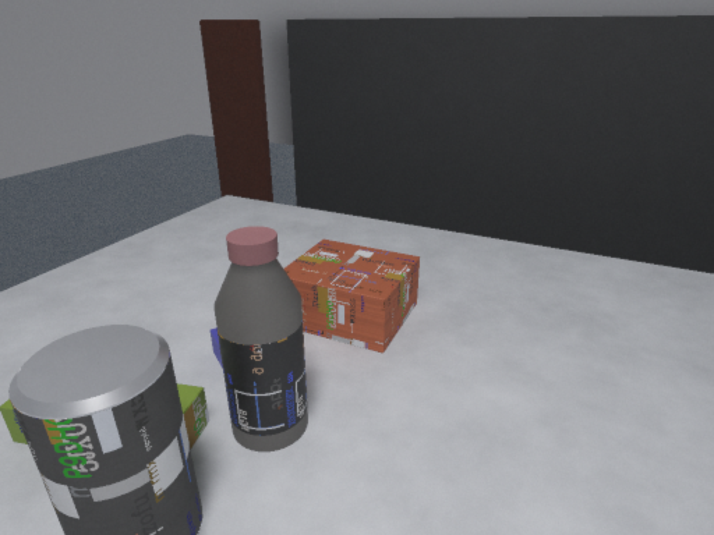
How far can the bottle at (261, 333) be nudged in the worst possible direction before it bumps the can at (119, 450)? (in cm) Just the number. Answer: 4.4
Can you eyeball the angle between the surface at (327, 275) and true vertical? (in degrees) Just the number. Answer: 90
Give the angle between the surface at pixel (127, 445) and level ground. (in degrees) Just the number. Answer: 90
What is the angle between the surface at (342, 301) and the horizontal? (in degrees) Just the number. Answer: 90
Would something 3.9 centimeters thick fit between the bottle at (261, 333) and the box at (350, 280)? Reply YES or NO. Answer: YES
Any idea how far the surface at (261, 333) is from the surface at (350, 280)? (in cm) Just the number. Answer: 15.9
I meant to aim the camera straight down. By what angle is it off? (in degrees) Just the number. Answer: 64
